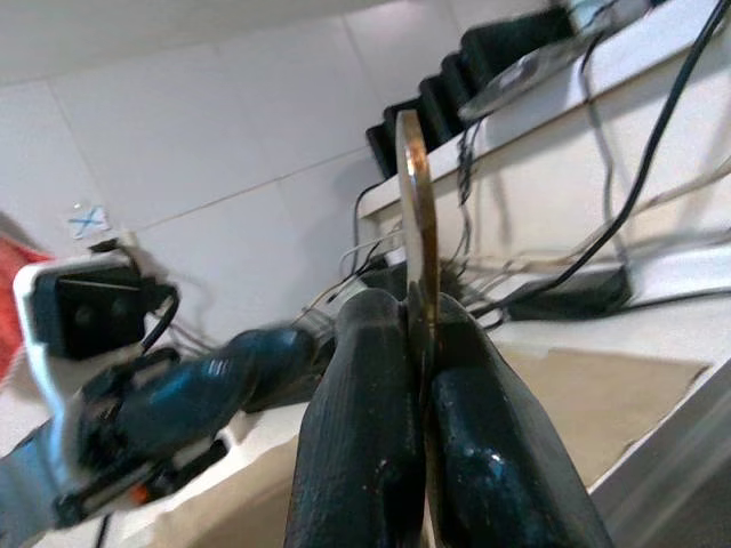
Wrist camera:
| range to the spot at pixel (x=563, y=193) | 53 centimetres |
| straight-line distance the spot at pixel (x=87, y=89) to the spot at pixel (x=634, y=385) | 95 centimetres |
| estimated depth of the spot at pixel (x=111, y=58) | 84 centimetres |
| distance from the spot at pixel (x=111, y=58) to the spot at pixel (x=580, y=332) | 90 centimetres |
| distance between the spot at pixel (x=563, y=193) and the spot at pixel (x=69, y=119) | 83 centimetres |
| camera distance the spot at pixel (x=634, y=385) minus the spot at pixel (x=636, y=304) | -12 centimetres |
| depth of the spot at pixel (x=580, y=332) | 44 centimetres |
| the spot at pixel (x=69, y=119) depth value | 82 centimetres |
